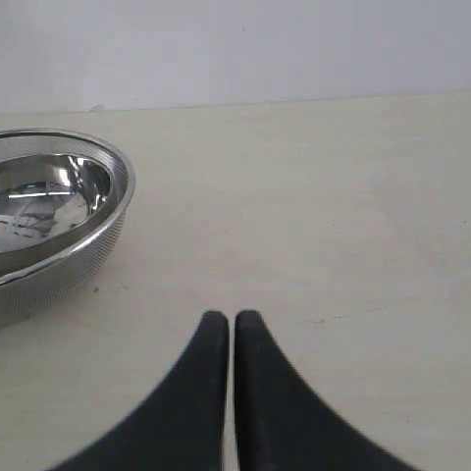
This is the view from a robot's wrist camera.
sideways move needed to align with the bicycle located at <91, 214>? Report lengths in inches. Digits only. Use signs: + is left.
not found

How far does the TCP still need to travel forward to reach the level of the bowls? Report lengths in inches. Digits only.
11.0

